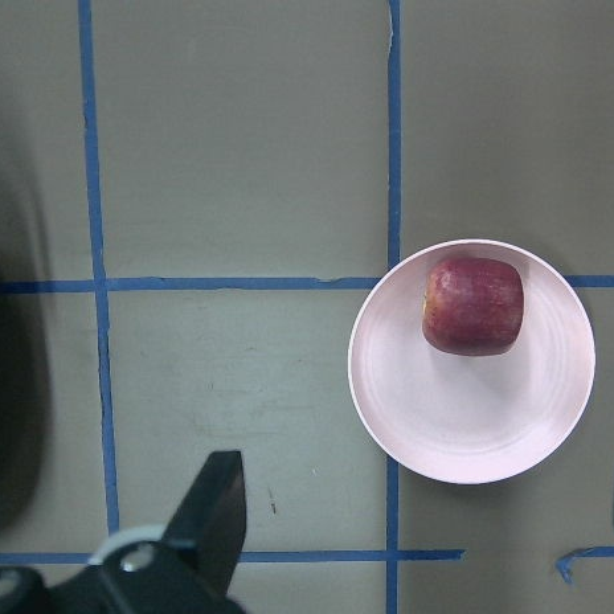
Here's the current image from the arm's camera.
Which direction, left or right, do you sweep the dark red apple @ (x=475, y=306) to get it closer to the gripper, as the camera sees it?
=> Left
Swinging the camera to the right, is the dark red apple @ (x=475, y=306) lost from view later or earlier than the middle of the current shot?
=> Later
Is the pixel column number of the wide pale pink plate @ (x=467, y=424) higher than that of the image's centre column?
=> Yes
